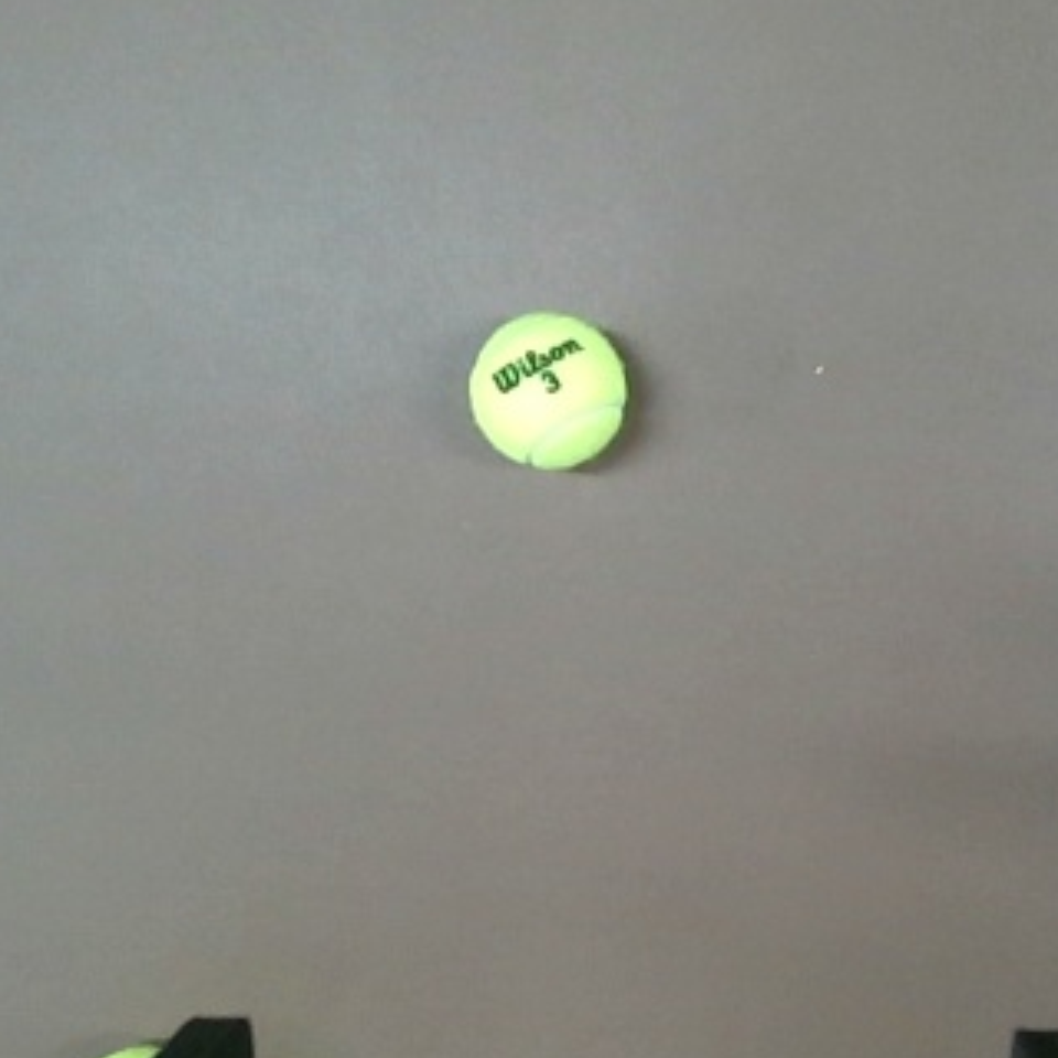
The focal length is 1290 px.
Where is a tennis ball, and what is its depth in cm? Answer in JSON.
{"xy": [547, 385], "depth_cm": 54.5}
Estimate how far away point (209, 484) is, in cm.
62.0
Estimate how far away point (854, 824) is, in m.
0.633
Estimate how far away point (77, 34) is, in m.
0.590
